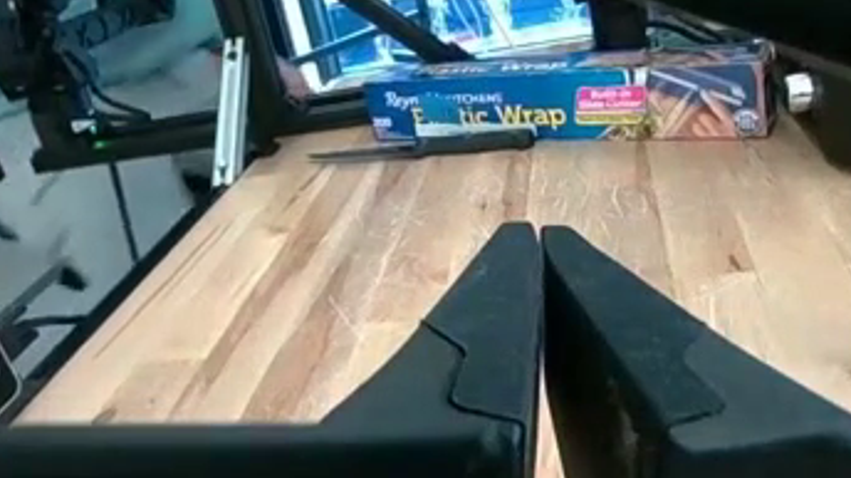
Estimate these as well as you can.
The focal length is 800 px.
> Is the gripper opening of 100 millimeters wide enough to fit around the blue box at pixel x=676, y=92?
yep
> In this wrist photo, which way must the blue box at pixel x=676, y=92 be shifted sideways to sit at the horizontal centre?
left
